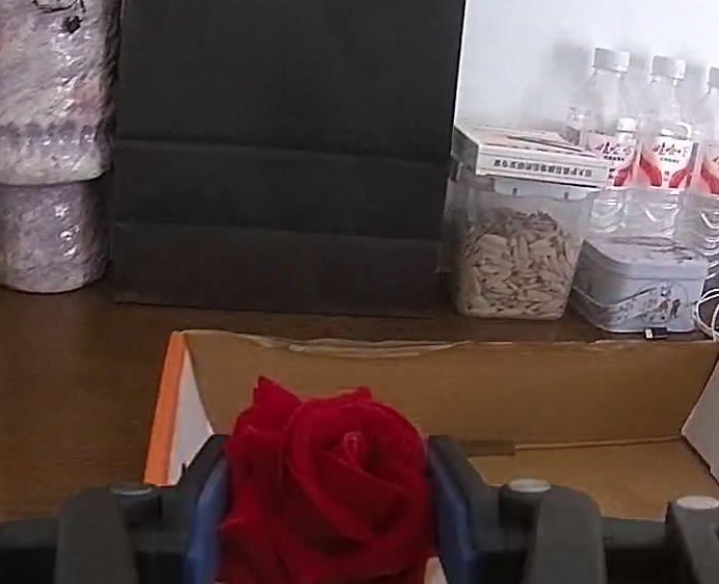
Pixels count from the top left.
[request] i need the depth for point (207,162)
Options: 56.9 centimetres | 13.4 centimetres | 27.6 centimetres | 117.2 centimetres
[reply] 56.9 centimetres
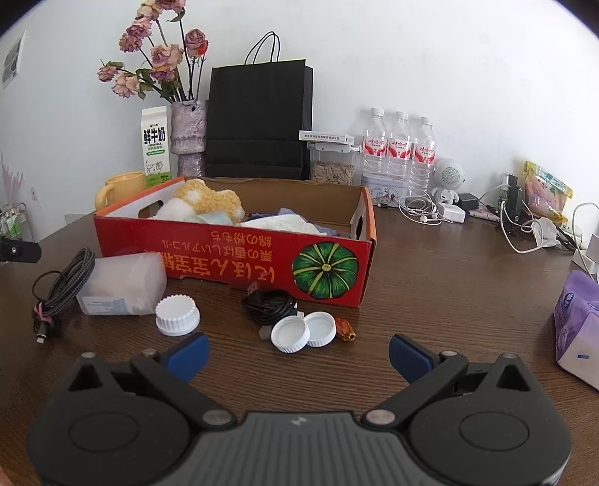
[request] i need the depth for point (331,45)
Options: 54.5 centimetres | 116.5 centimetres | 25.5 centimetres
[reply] 54.5 centimetres
